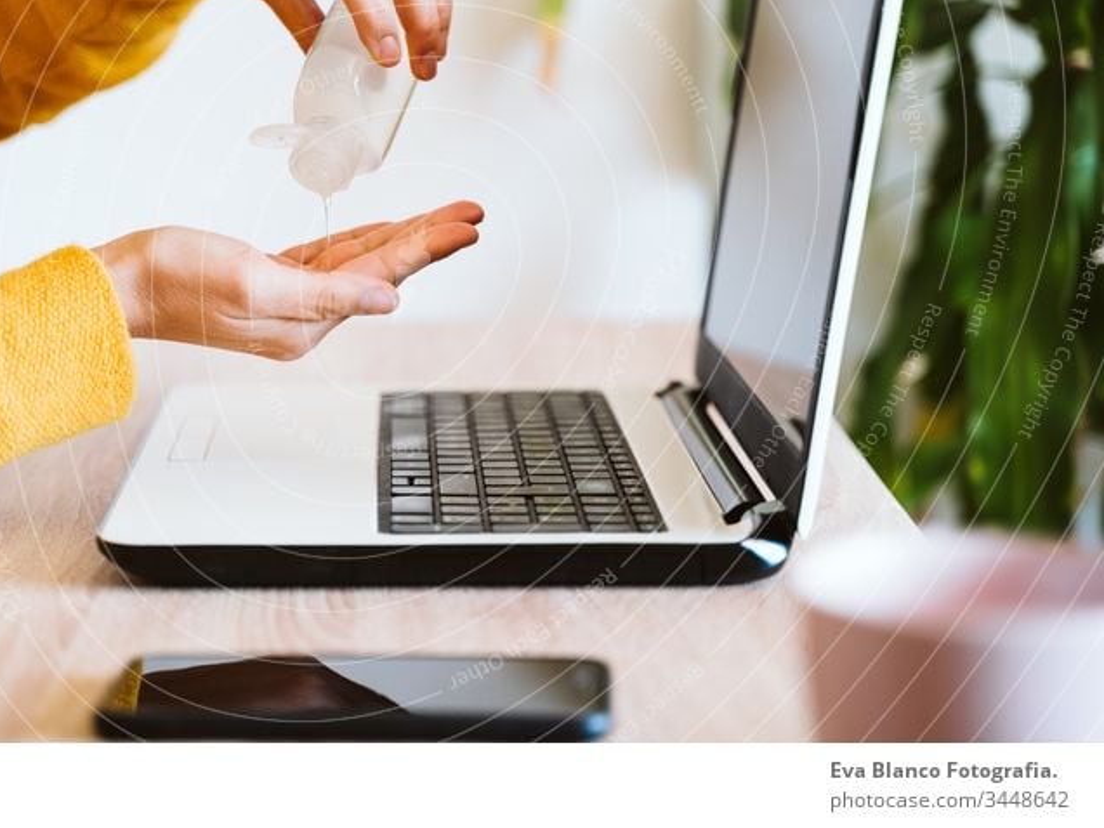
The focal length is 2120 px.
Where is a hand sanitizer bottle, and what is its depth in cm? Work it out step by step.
Pixel: (341, 110)
Endpoints: (315, 191), (351, 16)
Span in the image = sqrt((351 - 315)^2 + (191 - 16)^2) = 179 px
Real span ≈ 7.2 cm
Depth = focal length * real span / span in the image = 2120 * 7.2 / 179 = 85.3 cm
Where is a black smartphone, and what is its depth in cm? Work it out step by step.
Pixel: (360, 698)
Endpoints: (106, 698), (606, 698)
Span in the image = 606 - 106 = 500 px
Real span ≈ 16.5 cm
Depth = focal length * real span / span in the image = 2120 * 16.5 / 500 = 70.0 cm
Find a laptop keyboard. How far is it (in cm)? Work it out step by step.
Pixel: (509, 464)
Endpoints: (381, 453), (644, 481)
Span in the image = sqrt((644 - 381)^2 + (481 - 453)^2) = 264 px
Real span ≈ 10.2 cm
Depth = focal length * real span / span in the image = 2120 * 10.2 / 264 = 81.9 cm
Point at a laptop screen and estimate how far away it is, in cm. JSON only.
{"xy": [792, 183], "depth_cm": 82.2}
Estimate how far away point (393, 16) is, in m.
0.835
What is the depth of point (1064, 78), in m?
1.178
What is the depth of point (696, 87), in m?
1.199
